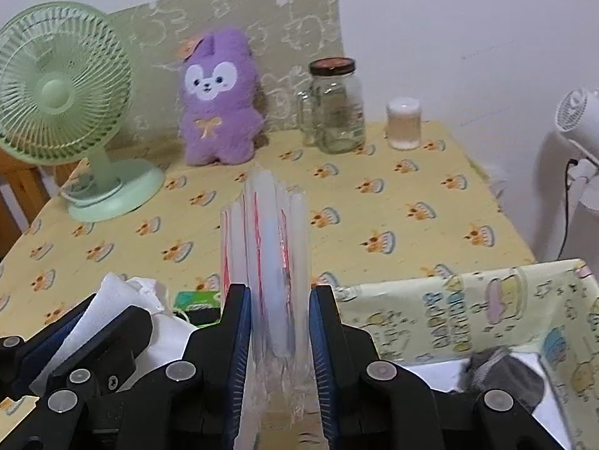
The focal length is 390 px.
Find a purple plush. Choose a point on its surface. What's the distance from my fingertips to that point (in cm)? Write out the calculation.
Where the fingertips would meet: at (281, 307), depth ~ 12.9 cm
Purple plush: at (220, 124), depth ~ 58.8 cm
Forward = object depth - fingertip depth = 58.8 - 12.9 = 45.9 cm
Right of the fingertips ~ -9.1 cm
Down from the fingertips ~ -15.6 cm
Straight-line distance = sqrt(forward**2 + right**2 + down**2) = sqrt(45.9**2 + (-9.1)**2 + (-15.6)**2) = 49.3 cm
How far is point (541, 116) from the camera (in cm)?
65.8
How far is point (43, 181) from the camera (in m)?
0.78
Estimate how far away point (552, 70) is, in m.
0.60
